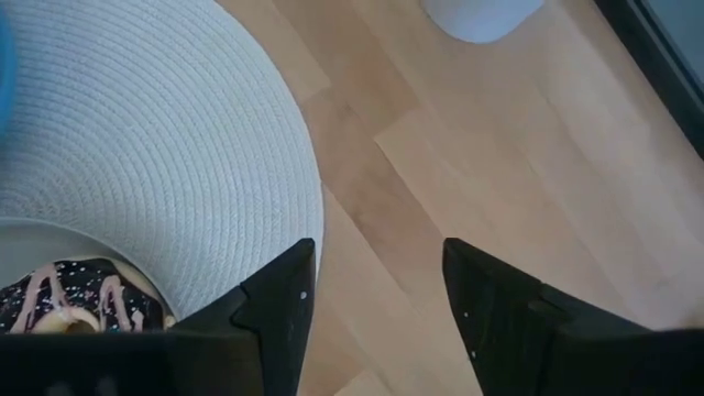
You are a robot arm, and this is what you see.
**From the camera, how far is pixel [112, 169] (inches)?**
Depth: 8.3in.

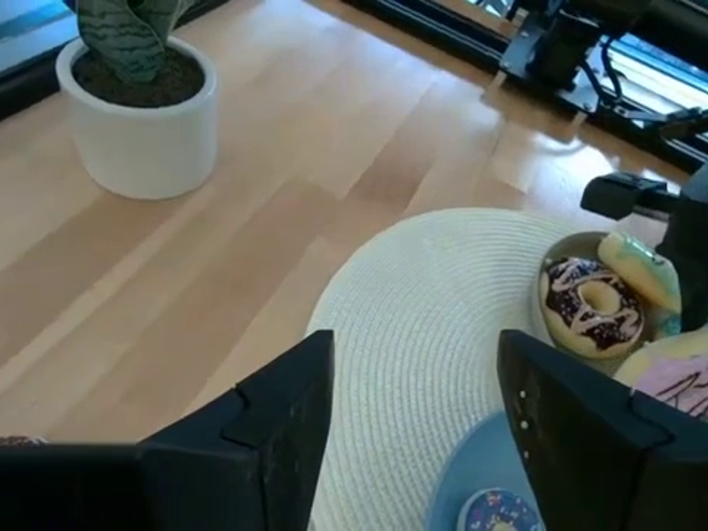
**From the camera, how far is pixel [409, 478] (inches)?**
Depth: 10.7in.

